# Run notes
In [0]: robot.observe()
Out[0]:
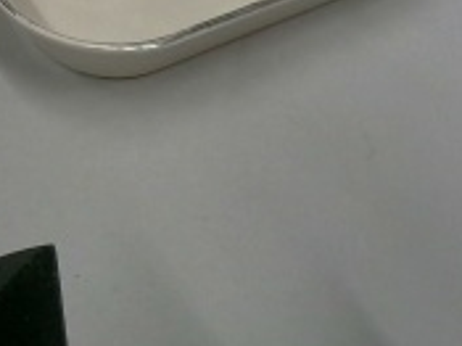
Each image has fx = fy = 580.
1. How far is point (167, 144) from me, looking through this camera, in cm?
14.9 cm.
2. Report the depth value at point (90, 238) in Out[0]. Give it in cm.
13.2 cm.
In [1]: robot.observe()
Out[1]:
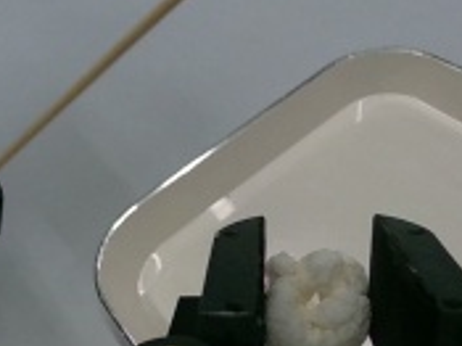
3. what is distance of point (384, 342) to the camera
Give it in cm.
8.8 cm.
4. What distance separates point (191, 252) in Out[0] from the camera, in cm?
13.4 cm.
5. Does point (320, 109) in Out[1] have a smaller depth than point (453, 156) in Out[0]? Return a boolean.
False
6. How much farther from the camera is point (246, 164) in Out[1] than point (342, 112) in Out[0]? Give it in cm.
5.8 cm.
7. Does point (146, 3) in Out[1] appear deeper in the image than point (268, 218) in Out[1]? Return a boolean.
True
